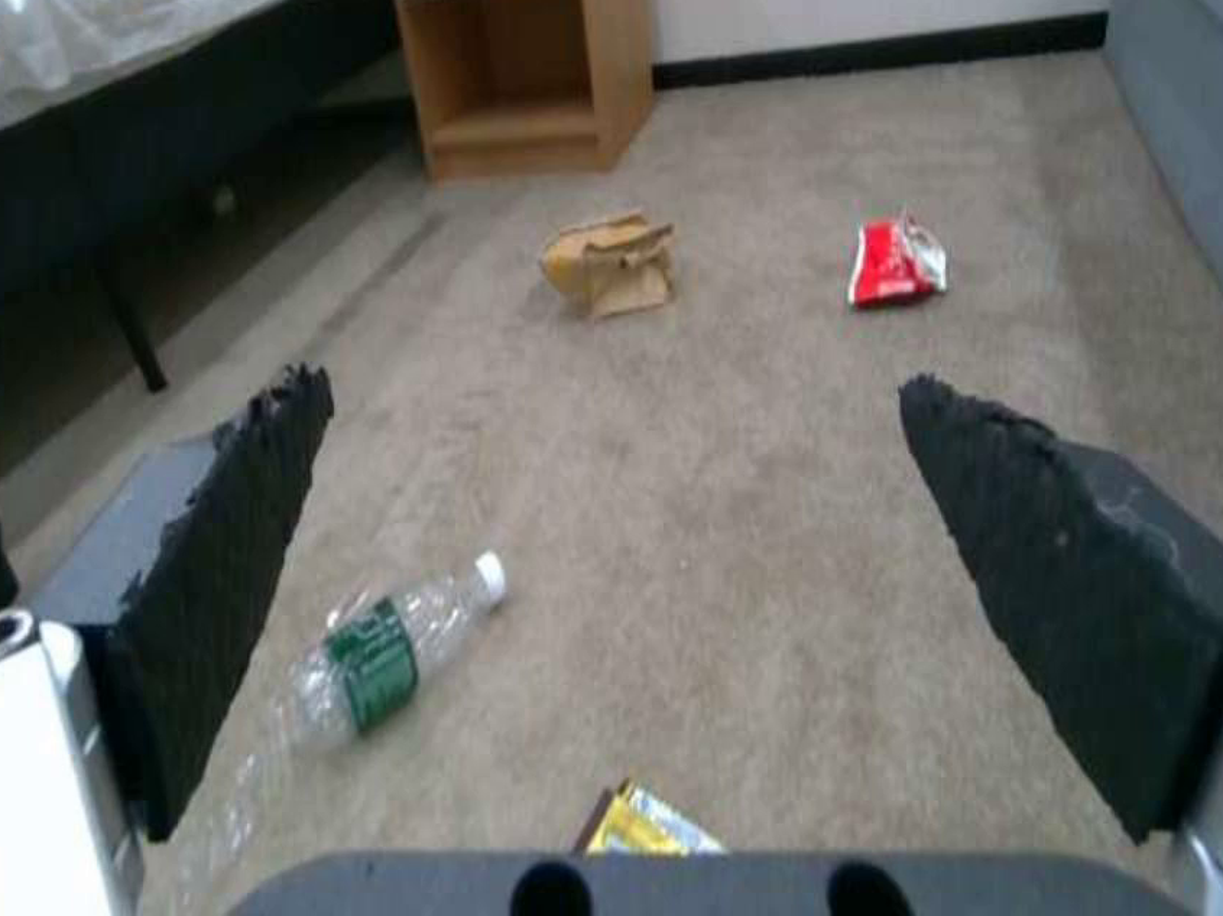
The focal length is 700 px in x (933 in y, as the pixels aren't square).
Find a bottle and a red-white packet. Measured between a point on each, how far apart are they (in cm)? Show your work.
Bottle: pixel (365, 672), depth ~ 52.7 cm
Red-white packet: pixel (899, 263), depth ~ 85.6 cm
Offset across the image ~ 62.7 cm
Depth offset = 85.6 - 52.7 = 32.9 cm
Total distance = sqrt(offset across the image**2 + depth offset**2) = sqrt(62.7**2 + 32.9**2) = 70.8 cm
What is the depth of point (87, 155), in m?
0.921
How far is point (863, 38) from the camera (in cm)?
143.6
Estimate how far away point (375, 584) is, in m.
0.671
